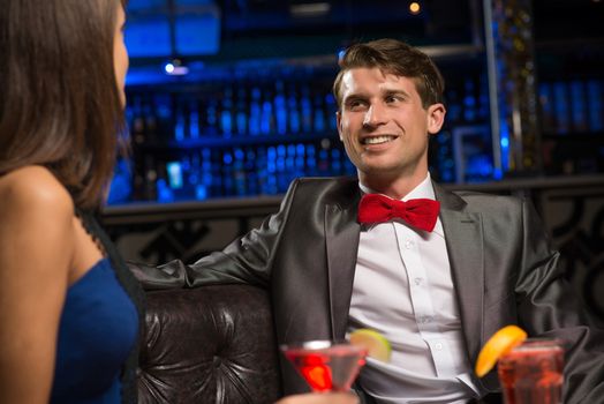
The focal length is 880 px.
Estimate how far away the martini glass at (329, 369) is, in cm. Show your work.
Opposite edges: (281, 351), (367, 351)
Physical size ~ 13.2 cm
Size in the image = 367 - 281 = 86 px
Depth = focal length * physical size / size in the image = 880 * 13.2 / 86 = 135.1 cm
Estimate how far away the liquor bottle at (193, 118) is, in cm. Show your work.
Opposite edges: (193, 101), (194, 139)
Physical size ~ 31.0 cm
Size in the image = sqrt((194 - 193)**2 + (139 - 101)**2) = 38 px
Depth = focal length * physical size / size in the image = 880 * 31.0 / 38 = 717.9 cm
